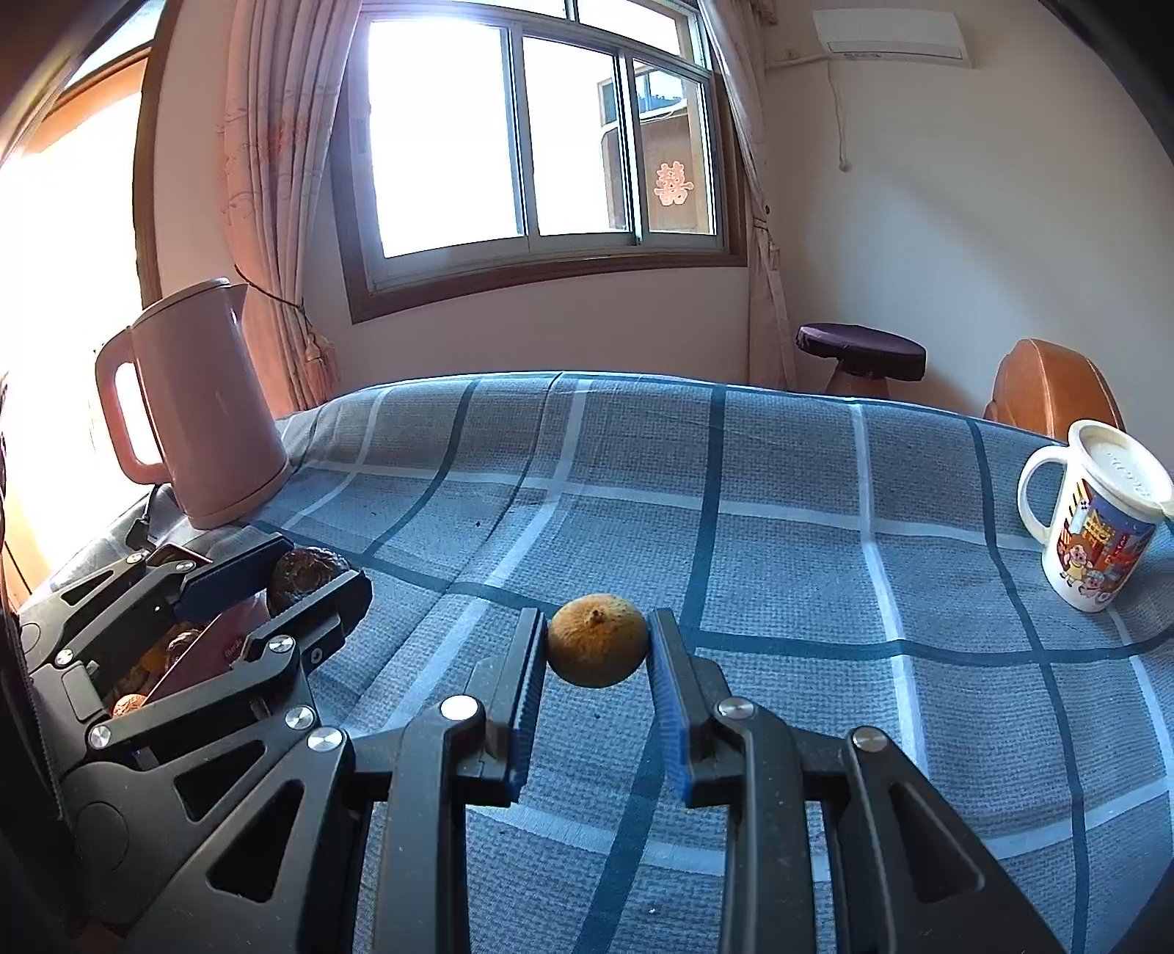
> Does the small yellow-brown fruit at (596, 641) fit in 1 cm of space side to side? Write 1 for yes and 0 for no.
0
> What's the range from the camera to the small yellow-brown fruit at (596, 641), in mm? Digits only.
106
